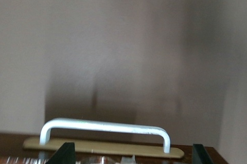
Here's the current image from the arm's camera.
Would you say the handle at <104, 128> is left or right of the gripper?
Left.
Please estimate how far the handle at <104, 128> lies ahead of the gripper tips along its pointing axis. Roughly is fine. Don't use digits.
Four inches.
